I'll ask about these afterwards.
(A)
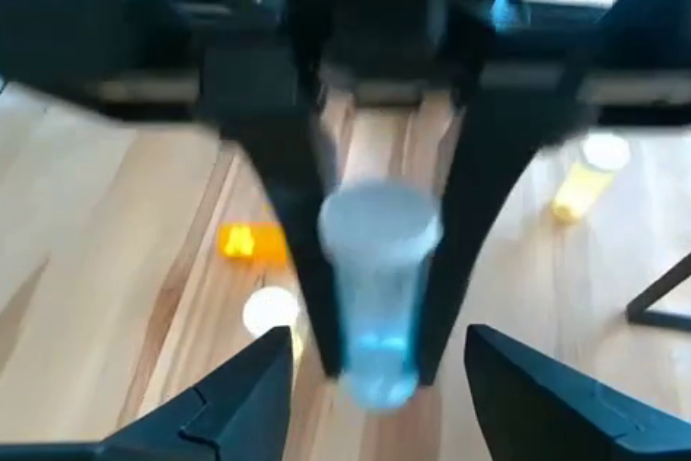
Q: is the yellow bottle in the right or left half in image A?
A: Right.
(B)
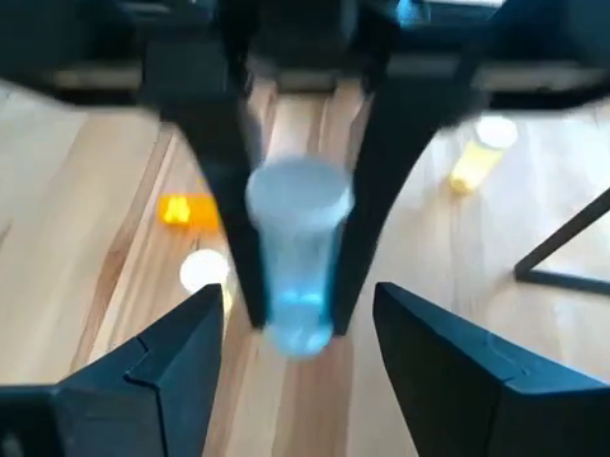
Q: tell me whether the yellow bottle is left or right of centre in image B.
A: Right.
